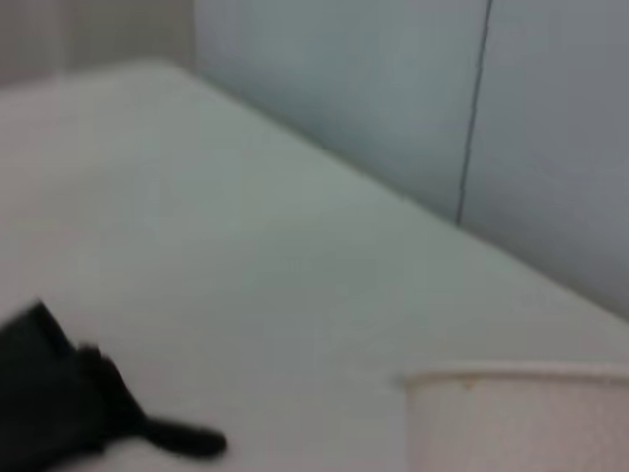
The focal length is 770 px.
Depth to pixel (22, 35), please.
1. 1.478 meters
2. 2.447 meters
1.
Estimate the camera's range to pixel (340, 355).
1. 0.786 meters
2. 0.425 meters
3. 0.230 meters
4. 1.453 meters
2.
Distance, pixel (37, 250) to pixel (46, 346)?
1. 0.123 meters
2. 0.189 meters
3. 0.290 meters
1.
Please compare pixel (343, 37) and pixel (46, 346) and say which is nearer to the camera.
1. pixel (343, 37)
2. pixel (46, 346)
2.
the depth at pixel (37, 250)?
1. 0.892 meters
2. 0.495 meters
2.
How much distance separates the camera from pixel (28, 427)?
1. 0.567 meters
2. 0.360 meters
2.
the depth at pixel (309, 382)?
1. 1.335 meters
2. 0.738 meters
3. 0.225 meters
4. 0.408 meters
4.
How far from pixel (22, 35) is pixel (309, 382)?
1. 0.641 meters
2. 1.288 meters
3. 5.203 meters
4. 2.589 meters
2.
